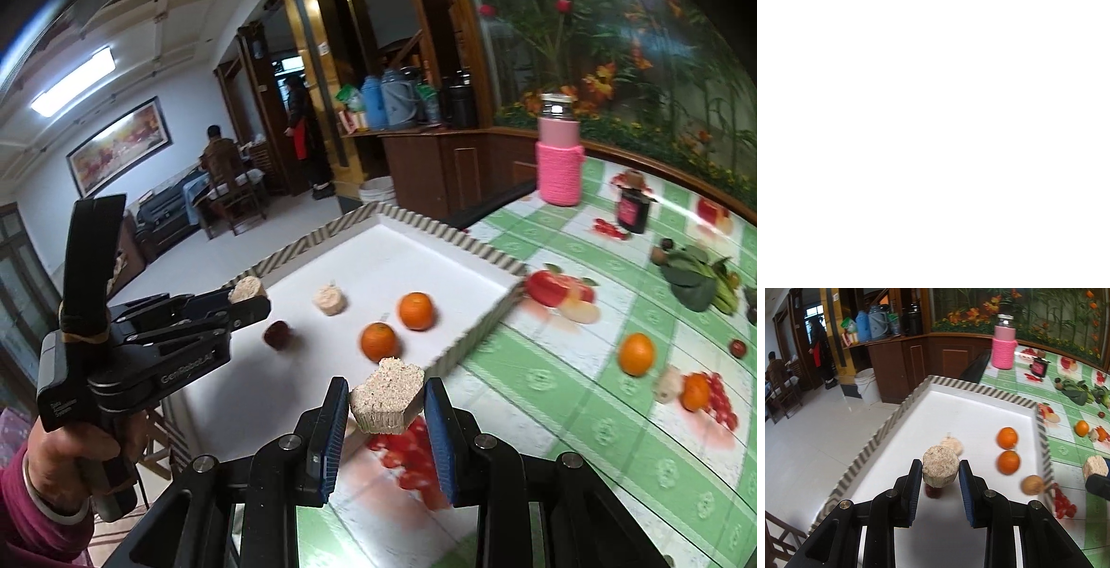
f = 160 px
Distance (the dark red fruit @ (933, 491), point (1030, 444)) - 17.4 cm.
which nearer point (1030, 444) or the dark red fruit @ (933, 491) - The dark red fruit @ (933, 491).
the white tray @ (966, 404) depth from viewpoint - 29.0 cm.
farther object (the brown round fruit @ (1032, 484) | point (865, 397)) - Point (865, 397).
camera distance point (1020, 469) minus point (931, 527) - 4.9 cm.
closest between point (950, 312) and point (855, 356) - Point (950, 312).
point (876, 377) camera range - 153.9 cm.
